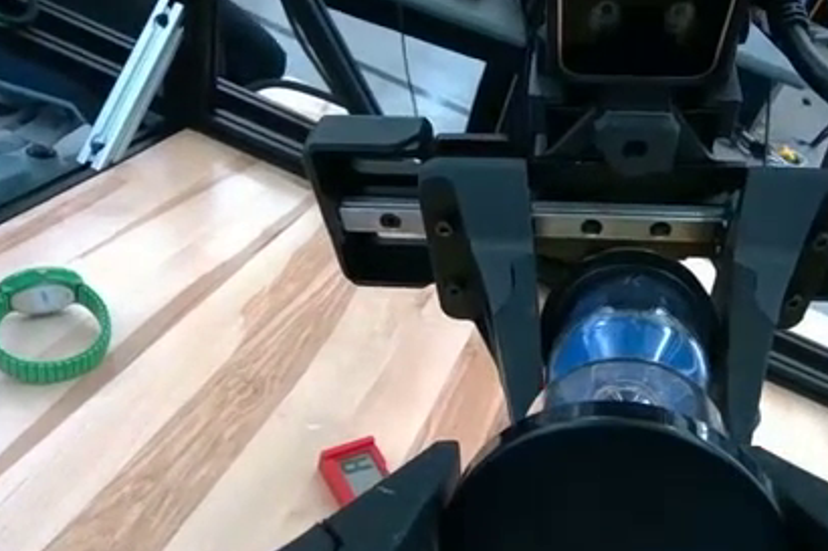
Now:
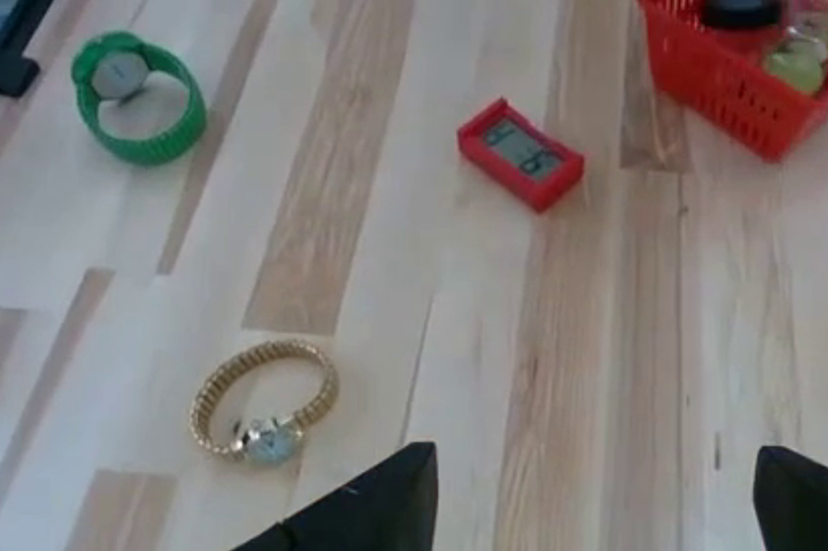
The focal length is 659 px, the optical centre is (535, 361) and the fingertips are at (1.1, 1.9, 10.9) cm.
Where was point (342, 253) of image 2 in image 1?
[164, 529]
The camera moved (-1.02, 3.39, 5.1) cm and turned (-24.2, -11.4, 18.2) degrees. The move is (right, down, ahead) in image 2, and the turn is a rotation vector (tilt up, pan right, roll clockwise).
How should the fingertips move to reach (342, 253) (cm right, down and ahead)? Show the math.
Match in image 1: (164, 529)
Lens distortion: small
Corrected for the turn = (164, 529) rotated by (24.2, 11.4, -18.2) degrees = (352, 324)
Disparity in y = 324 - 253 = 71 px
Pixels from centre = 324 - 361 = -37 px
Depth = (focal length * move down - pixels from centre * move ahead) / disparity = (659 * 3.39 - (-37) * 5.1) / 71 = (2234.01 - (-188.7)) / 71 = 2422.71 / 71 = 34.1 cm
Right of the camera = (x - centre x) * depth / focal length = (342 - 535) * 34.1 / 659 = -10.0 cm
Down from the camera = (y - centre y) * depth / focal length = (253 - 361) * 34.1 / 659 = -5.6 cm
From the fingertips = (right, down, depth) - fingertips = (-10.0, -5.6, 34.1) - (1.1, 1.9, 10.9) = (-11.1, -7.5, 23.2) cm
Between the fingers? no
